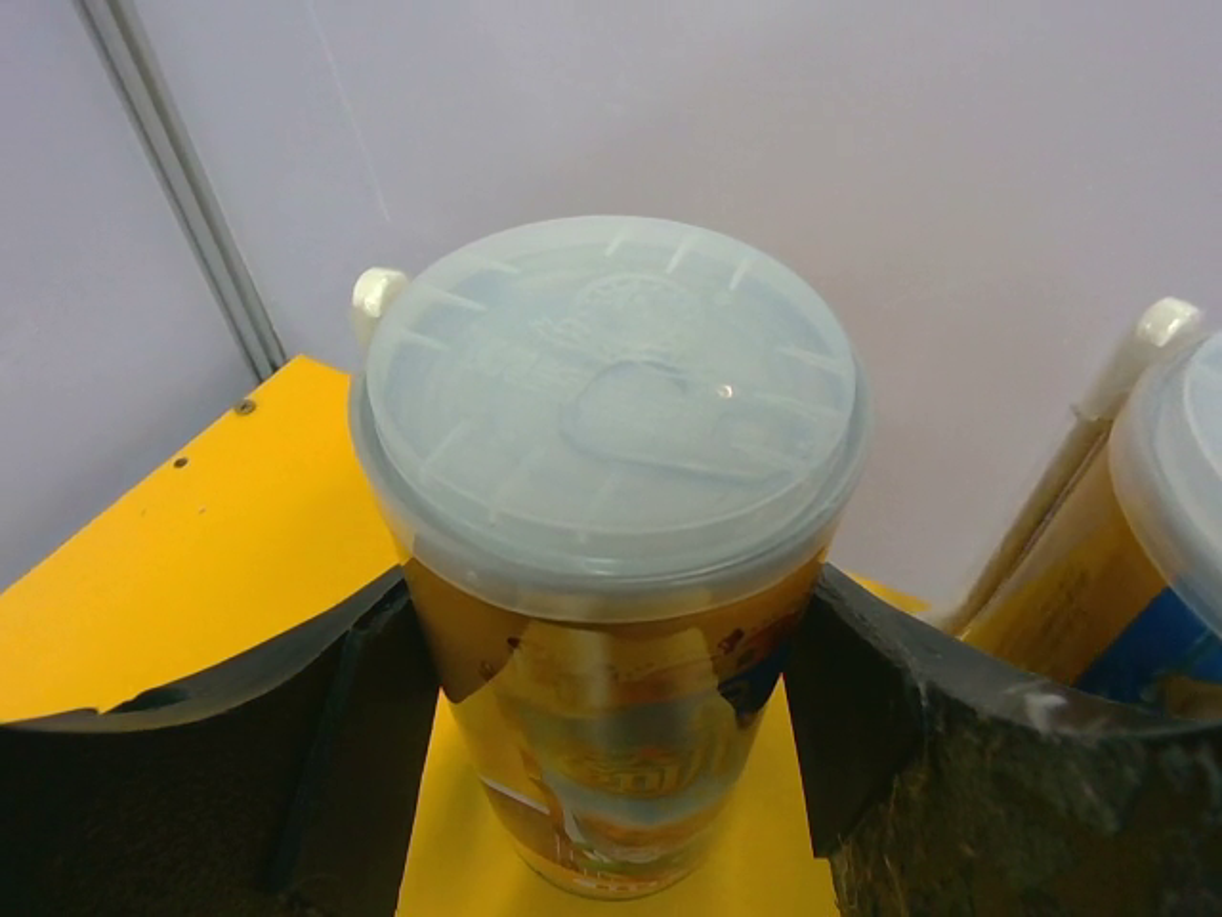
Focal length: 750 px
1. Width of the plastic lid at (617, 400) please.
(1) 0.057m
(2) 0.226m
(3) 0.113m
1
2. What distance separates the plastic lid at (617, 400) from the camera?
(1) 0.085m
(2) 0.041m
1
